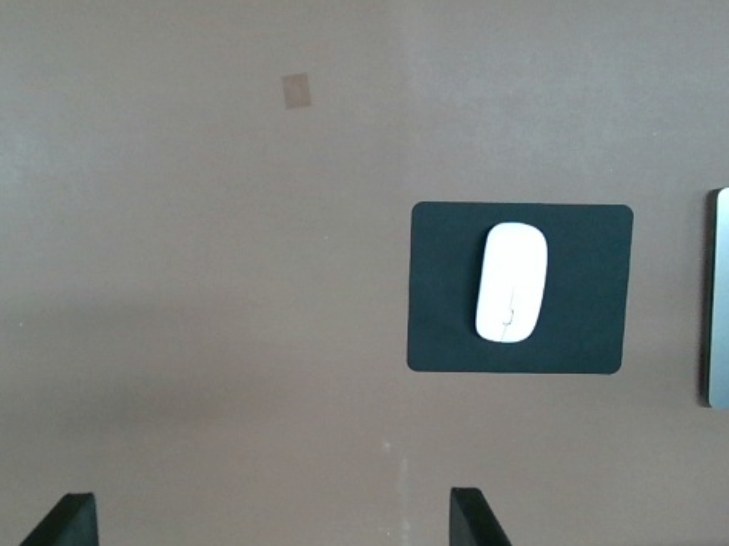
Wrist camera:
> Grasp planning: width of the mouse (inches)? Just the number.
2.4
> Actual length of the mouse, please. Measure in inches. Just the number.
4.4
